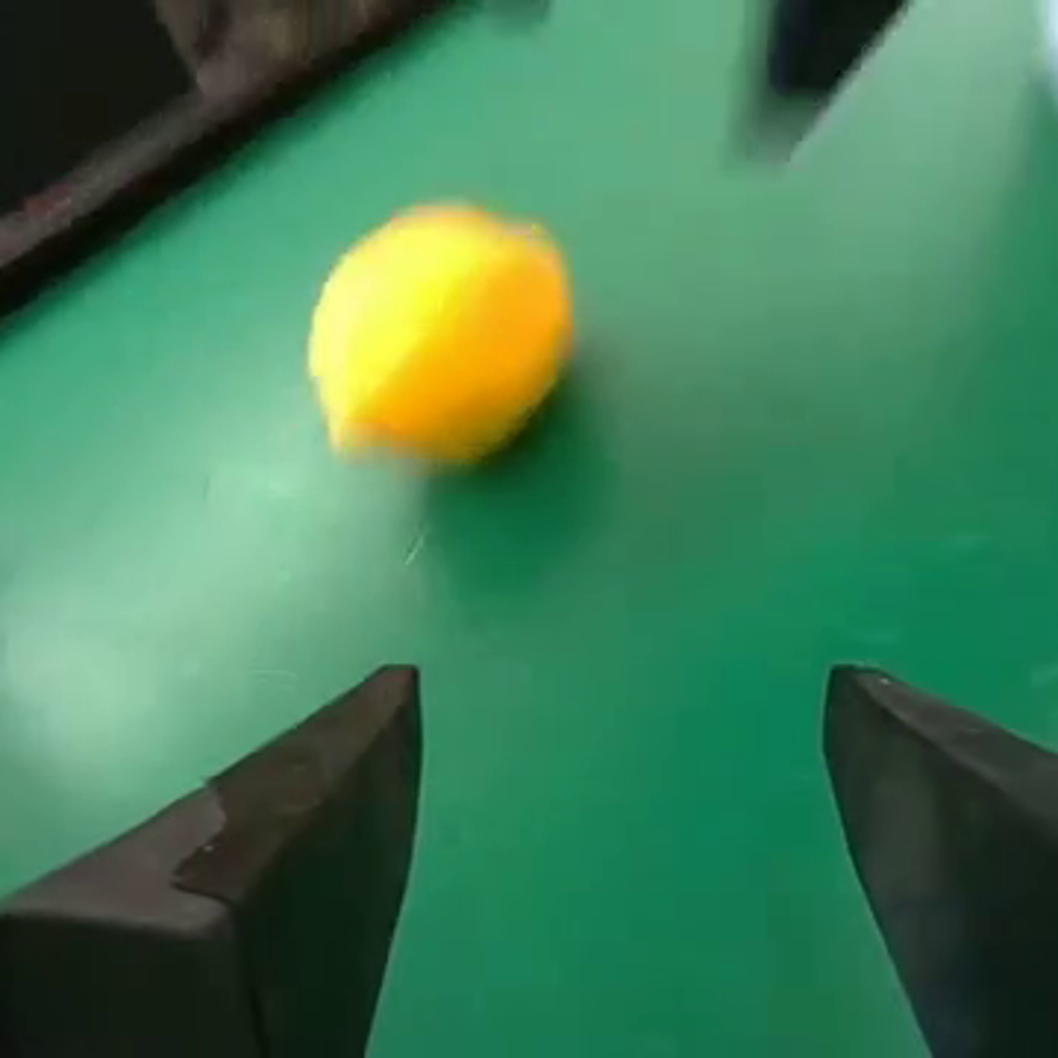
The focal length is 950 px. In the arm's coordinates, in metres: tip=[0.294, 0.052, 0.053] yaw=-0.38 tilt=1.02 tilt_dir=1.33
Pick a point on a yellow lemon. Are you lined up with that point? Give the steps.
Yellow lemon: pixel (445, 310)
Going straight down, the gripper lands at: (686, 879)
Offset right in the picture ≈ -0.035 m
Offset up in the picture ≈ 0.103 m
Picture right, in the arm's axes = (cos(yaw), sin(yaw)) = (cos(-0.38), sin(-0.38)) = (0.929, -0.371)
Picture up, in the arm's axes = (-sin(yaw), cos(yaw)) = (0.371, 0.929)
Move = offset right × picture right + offset up × picture up = -0.035 × (0.929, -0.371) + 0.103 × (0.371, 0.929) = (0.006, 0.109) m
Target = tip + move = (0.294, 0.052) + (0.006, 0.109) = (0.300, 0.161) m
Length of the move = √(0.006² + 0.109²) = 0.109 m
Lined up (within 0.02 m)? 0.109 ≥ 0.02, so no
